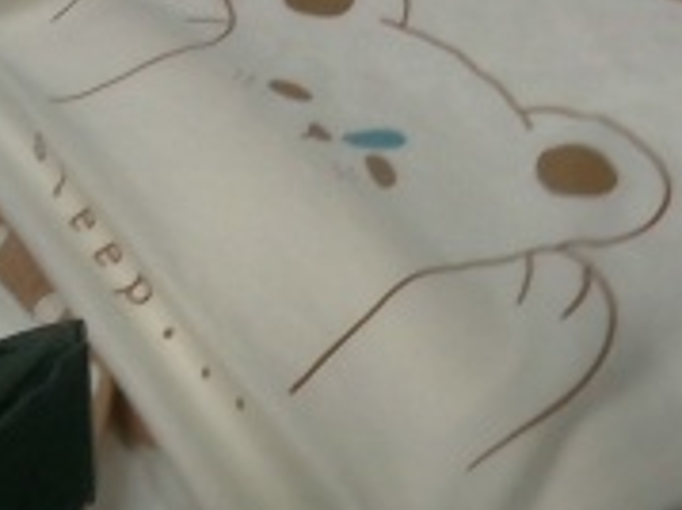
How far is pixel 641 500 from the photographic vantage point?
160 millimetres

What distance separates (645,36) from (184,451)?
174 millimetres

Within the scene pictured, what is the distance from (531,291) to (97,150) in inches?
4.92

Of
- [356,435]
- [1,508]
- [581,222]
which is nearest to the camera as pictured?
[1,508]

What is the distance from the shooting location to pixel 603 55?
0.240 m

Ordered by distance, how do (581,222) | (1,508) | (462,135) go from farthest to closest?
(462,135) → (581,222) → (1,508)

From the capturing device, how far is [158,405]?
0.602ft

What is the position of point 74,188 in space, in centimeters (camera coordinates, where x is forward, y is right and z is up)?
(22.8, -7.3, 1.8)

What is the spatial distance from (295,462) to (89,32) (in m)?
0.161

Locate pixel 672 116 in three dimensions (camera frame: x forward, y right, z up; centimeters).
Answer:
(22.2, 8.8, 3.6)

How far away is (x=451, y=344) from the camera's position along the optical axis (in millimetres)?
188

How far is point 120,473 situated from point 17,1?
0.175 m

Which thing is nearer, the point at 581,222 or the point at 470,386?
the point at 470,386

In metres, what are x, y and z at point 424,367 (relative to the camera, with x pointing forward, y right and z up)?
(0.185, 0.019, -0.025)

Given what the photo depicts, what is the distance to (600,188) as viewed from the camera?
21.0cm

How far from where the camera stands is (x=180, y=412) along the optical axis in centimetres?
18.3

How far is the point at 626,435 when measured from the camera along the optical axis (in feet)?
0.555

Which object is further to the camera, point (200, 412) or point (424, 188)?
point (424, 188)

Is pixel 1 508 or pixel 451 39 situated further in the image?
pixel 451 39

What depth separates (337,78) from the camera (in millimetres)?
247

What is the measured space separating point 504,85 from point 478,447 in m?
0.111

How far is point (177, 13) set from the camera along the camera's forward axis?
0.276 m

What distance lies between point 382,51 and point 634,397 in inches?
5.09
